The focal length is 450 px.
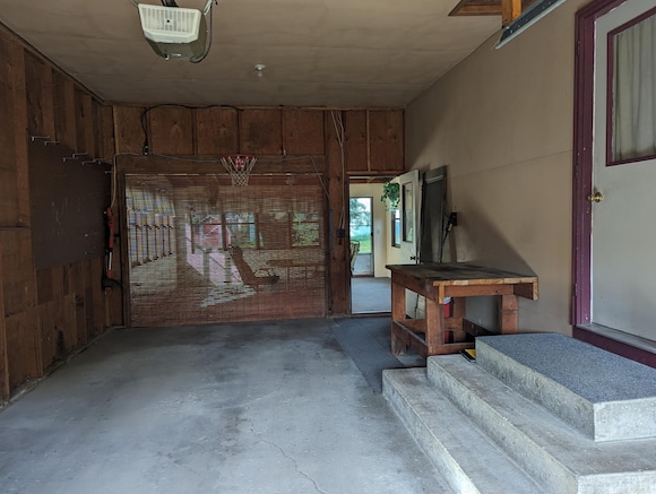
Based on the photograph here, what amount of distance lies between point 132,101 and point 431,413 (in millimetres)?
5173

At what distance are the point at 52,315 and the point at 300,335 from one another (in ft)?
8.24

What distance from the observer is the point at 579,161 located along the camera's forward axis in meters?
2.75

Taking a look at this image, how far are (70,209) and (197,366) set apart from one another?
205cm

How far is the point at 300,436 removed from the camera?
2755mm

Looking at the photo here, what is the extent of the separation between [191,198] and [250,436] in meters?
3.91

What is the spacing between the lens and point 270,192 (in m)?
6.12

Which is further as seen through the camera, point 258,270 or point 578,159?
point 258,270

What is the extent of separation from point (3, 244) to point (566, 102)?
13.5ft

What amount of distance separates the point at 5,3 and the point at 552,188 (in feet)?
13.2

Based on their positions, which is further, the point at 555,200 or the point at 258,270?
the point at 258,270

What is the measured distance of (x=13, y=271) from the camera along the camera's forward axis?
11.5ft

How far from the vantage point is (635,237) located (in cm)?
241

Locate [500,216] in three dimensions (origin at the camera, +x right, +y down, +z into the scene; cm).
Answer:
(146, -26, 374)

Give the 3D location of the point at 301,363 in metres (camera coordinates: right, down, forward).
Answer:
(-0.25, 1.09, 4.21)

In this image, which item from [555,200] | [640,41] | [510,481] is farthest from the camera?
[555,200]

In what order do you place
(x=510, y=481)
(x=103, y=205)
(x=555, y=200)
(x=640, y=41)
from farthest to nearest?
(x=103, y=205)
(x=555, y=200)
(x=640, y=41)
(x=510, y=481)

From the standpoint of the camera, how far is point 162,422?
303cm

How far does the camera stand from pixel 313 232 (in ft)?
20.5

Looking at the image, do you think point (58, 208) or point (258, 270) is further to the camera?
point (258, 270)

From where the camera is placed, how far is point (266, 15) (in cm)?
339

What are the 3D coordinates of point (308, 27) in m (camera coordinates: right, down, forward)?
(-0.16, -1.78, 3.62)

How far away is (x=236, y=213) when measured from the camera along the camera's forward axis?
6075mm
